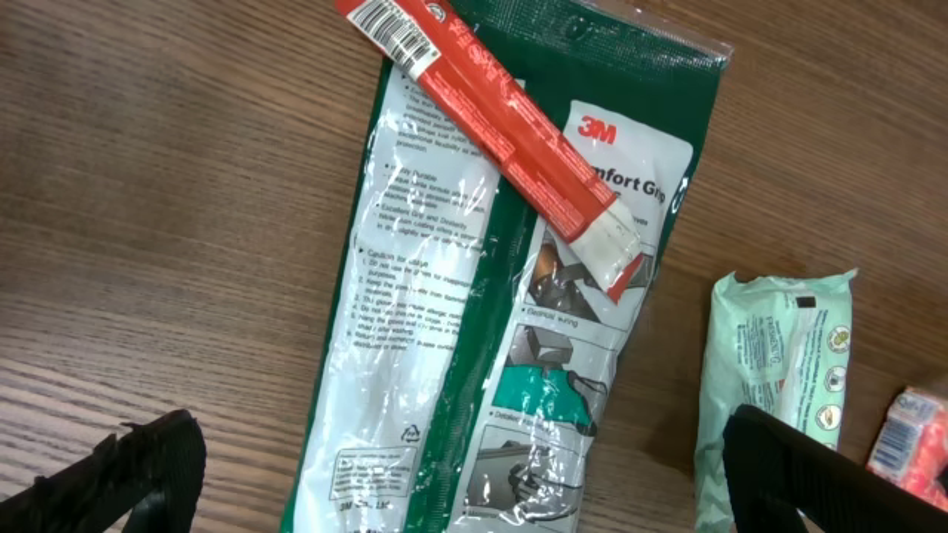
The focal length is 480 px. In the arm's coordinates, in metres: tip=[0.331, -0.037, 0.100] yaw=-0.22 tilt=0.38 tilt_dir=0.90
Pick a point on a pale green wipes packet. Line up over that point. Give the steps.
Pale green wipes packet: at (781, 317)
Spot straight below the gripper: (429, 321)
Gap right in the image ≈ 0.151 m
Gap up in the image ≈ 0.000 m
Image right, in the arm's axes = (cos(yaw), sin(yaw)) = (cos(-0.22), sin(-0.22)) = (0.976, -0.218)
Image up, in the arm's axes = (-sin(yaw), cos(yaw)) = (0.218, 0.976)
Move = gap right · image right + gap up · image up = 0.151 · (0.976, -0.218) + 0.000 · (0.218, 0.976) = (0.147, -0.033) m
Target = tip + move = (0.331, -0.037) + (0.147, -0.033) = (0.478, -0.070) m
Distance to move = √(0.147² + (-0.033)²) = 0.151 m
Lined up before the move (within 0.02 m)? 0.151 ≥ 0.02, so no
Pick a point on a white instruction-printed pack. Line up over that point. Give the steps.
White instruction-printed pack: at (479, 332)
Spot straight below the gripper: (429, 321)
Gap right in the image ≈ 0.021 m
Gap up in the image ≈ -0.006 m
Image right, in the arm's axes = (cos(yaw), sin(yaw)) = (cos(-0.22), sin(-0.22)) = (0.976, -0.218)
Image up, in the arm's axes = (-sin(yaw), cos(yaw)) = (0.218, 0.976)
Move = gap right · image right + gap up · image up = 0.021 · (0.976, -0.218) + (-0.006) · (0.218, 0.976) = (0.019, -0.010) m
Target = tip + move = (0.331, -0.037) + (0.019, -0.010) = (0.350, -0.047) m
Distance to move = √(0.019² + (-0.010)²) = 0.021 m
Lined up before the move (within 0.02 m)? 0.021 ≥ 0.02, so no
